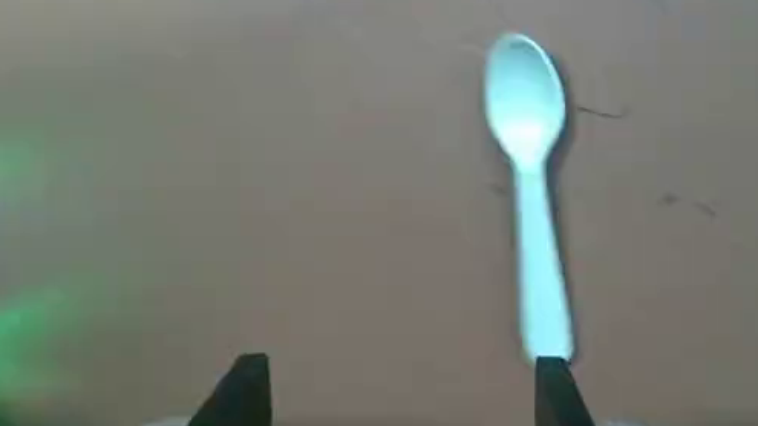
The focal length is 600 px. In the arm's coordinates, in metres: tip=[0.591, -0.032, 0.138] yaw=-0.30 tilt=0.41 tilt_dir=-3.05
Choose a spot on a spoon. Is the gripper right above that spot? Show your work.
Spoon: at (530, 193)
Spot straight below the gripper: (528, 212)
Gap right in the picture ≈ 0.000 m
Gap up in the picture ≈ 0.009 m
Picture right, in the arm's axes = (cos(yaw), sin(yaw)) = (cos(-0.30), sin(-0.30)) = (0.955, -0.296)
Picture up, in the arm's axes = (-sin(yaw), cos(yaw)) = (0.296, 0.955)
Move = gap right × picture right + gap up × picture up = 0.000 × (0.955, -0.296) + 0.009 × (0.296, 0.955) = (0.003, 0.009) m
Goal = tip + move = (0.591, -0.032) + (0.003, 0.009) = (0.594, -0.023) m
Distance to move = √(0.003² + 0.009²) = 0.009 m
Lined up (within 0.02 m)? 0.009 < 0.02, so yes
